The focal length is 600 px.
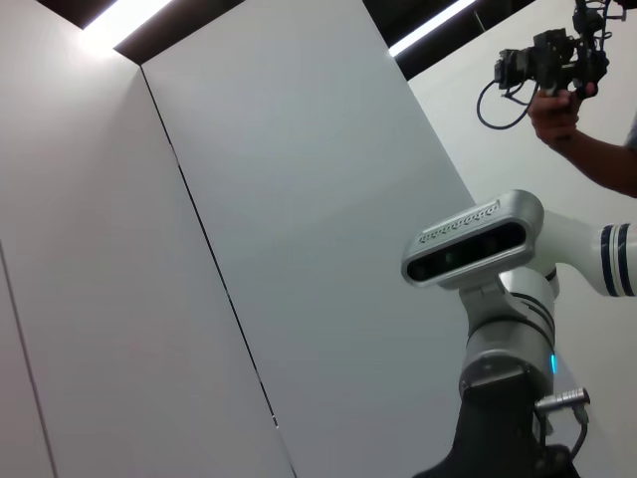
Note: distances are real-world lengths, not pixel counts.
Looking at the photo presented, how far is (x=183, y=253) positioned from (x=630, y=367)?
2.032m

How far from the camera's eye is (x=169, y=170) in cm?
103.9

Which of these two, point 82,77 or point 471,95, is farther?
point 471,95

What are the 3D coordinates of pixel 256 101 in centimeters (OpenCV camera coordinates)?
(-9.5, -24.2, 104.2)

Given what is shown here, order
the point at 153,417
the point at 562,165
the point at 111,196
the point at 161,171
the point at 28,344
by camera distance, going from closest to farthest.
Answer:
the point at 28,344 < the point at 153,417 < the point at 111,196 < the point at 161,171 < the point at 562,165

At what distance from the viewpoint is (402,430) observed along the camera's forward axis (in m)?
0.863

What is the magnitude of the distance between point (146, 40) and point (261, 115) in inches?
120.27

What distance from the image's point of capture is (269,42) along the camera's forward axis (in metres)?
1.054

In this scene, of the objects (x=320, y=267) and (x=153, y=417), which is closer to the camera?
(x=153, y=417)

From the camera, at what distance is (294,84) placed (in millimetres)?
1021

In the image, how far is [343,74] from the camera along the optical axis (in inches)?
39.03

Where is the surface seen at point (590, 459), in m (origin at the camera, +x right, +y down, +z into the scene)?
(0.356, 0.278, 0.781)

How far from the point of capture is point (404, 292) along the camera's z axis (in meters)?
0.895

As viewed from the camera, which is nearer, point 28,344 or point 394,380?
point 28,344

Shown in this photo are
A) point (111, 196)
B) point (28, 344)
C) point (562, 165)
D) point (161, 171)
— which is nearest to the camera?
point (28, 344)

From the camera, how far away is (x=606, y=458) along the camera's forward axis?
30.57 inches

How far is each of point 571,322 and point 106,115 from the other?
6.916ft

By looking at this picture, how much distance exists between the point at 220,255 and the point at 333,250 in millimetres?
199

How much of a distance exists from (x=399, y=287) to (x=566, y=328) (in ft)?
6.013

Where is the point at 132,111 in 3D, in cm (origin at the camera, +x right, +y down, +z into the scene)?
(-30.1, -22.0, 102.7)

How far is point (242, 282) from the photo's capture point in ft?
3.246

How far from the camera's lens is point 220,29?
110.2cm

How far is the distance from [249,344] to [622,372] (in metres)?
1.911
